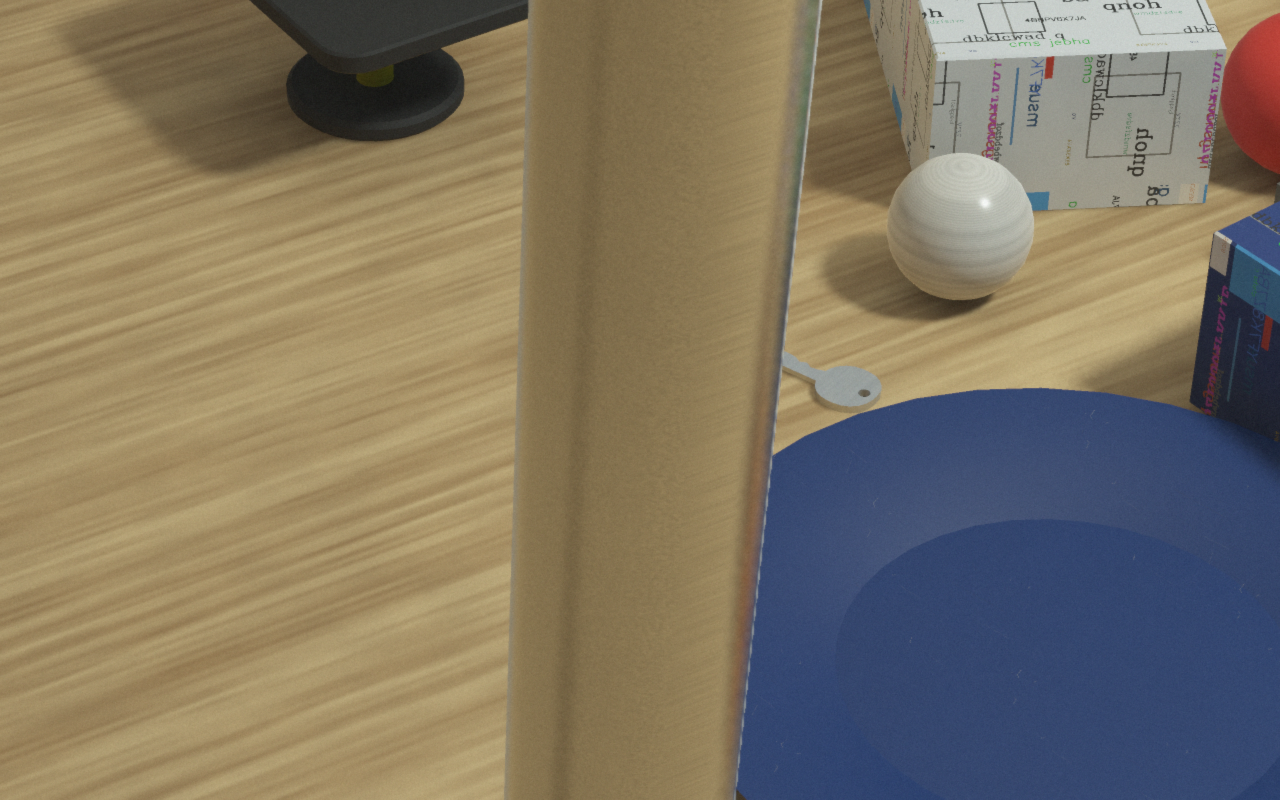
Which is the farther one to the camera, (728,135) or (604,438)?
(604,438)

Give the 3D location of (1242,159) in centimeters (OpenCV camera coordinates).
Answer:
(21.5, -8.6, 117.3)

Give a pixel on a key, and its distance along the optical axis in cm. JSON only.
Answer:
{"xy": [838, 385], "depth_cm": 106.2}

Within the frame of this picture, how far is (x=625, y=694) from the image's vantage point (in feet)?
1.747

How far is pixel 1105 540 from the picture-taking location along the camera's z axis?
1000mm

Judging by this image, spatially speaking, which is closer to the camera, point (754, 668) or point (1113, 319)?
point (754, 668)

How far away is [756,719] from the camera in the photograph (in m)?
0.924

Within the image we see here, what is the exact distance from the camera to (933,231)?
1.074 meters

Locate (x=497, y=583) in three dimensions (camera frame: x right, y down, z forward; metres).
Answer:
(-0.043, 0.055, 0.988)

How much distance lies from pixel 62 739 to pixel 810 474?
240 millimetres

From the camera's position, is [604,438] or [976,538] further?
[976,538]

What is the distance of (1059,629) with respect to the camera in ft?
3.175

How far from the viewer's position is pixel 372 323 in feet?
3.578

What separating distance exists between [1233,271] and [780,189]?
57.4cm

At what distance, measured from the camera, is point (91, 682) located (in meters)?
0.952

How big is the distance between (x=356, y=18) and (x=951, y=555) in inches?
11.57

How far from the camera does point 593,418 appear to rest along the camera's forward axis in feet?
1.613

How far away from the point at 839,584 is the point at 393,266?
0.728ft
